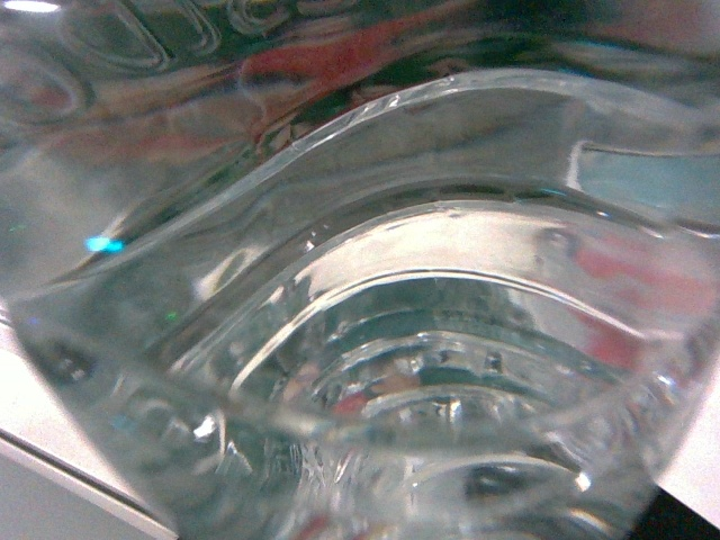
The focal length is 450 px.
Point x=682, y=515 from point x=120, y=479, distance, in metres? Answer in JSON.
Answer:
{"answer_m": 0.210}
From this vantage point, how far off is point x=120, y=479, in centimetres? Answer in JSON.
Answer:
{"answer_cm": 19.8}
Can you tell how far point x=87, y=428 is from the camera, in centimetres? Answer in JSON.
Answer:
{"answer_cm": 21.4}
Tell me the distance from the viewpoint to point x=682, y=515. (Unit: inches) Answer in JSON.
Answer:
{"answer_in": 2.7}
